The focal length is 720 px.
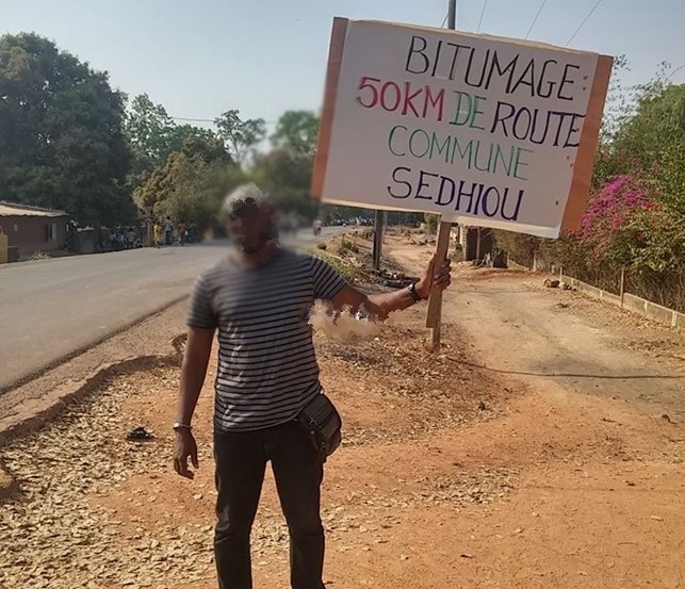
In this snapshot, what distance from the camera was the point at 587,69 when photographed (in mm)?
2891

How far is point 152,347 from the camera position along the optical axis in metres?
8.50

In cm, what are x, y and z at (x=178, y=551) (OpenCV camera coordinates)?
(-84, 131, 368)

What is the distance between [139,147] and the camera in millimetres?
4215

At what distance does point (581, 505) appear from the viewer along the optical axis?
4.41m

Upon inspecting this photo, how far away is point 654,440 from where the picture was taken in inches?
246

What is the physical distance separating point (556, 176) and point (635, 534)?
2177 mm

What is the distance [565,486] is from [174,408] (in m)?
3.25

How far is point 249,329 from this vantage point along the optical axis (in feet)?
8.08

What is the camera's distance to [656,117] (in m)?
19.8

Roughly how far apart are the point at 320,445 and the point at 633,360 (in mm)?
8770

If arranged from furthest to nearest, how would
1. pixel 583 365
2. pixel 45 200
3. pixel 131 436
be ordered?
1. pixel 45 200
2. pixel 583 365
3. pixel 131 436

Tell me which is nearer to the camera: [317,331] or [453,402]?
[453,402]

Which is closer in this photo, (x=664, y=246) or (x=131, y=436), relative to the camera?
(x=131, y=436)

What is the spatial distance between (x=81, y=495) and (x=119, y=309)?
7454 mm

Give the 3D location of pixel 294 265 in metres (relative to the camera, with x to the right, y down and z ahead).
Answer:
(-0.17, -0.10, 2.49)

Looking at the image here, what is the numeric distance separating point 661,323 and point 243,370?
1186 centimetres

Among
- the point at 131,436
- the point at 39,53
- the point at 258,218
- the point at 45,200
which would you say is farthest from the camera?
the point at 45,200

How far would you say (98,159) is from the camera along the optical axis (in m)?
16.8

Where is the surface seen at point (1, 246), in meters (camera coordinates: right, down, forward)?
(-10.92, -1.54, 23.16)

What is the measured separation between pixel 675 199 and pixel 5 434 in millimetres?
10247

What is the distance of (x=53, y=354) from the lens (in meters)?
8.20
